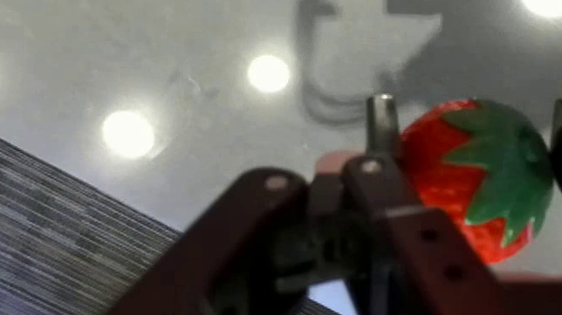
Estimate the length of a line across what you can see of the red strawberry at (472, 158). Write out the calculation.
Actual size ≈ 4.1 cm
Endpoints: (426, 113), (541, 225)
Apparent size = √((541 - 426)² + (225 - 113)²) = 161 px
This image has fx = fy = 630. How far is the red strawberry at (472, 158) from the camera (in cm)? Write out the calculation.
Depth = focal length × actual size / apparent size = 630 × 4.1 / 161 = 16.0 cm
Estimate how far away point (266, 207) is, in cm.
10.9
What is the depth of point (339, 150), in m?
0.414
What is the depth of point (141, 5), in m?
0.380
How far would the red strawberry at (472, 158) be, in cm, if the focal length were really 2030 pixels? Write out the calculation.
Depth = focal length × actual size / apparent size = 2030 × 4.1 / 161 = 51.7 cm
